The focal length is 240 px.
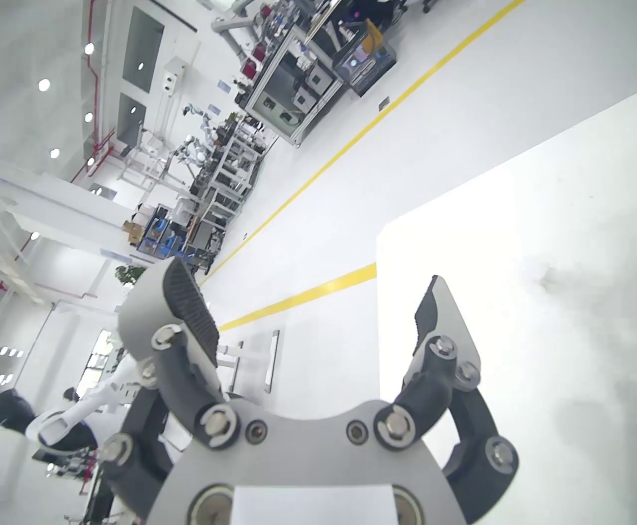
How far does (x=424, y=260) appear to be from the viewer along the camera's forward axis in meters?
0.498

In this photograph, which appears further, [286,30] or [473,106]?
[286,30]

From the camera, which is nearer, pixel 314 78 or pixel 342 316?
pixel 342 316

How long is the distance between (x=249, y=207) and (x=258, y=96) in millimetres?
1726

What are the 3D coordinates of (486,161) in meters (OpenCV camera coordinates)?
(0.836, -0.487, 1.081)

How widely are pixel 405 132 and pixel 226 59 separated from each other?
523.4 cm

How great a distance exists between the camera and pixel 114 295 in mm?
5647

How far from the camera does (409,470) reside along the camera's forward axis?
53mm

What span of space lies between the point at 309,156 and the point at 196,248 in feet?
10.168

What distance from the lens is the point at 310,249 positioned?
204.4 centimetres

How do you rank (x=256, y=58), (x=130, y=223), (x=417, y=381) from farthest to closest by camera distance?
1. (x=130, y=223)
2. (x=256, y=58)
3. (x=417, y=381)

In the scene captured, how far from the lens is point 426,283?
47.7 centimetres

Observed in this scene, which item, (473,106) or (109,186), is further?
(109,186)

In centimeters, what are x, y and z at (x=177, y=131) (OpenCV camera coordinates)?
(-326.2, -327.5, 567.4)

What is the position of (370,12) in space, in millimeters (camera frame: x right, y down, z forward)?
(661, -2771, 2407)

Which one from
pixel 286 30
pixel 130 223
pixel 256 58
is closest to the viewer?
pixel 286 30

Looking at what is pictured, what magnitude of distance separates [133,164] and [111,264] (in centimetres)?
277.3

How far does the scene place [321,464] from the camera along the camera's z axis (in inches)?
2.10

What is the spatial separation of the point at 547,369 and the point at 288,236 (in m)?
2.282

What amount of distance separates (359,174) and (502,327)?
1.737 metres

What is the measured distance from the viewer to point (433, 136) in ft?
4.596

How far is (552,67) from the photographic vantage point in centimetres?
94.7

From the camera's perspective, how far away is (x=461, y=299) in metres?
0.413
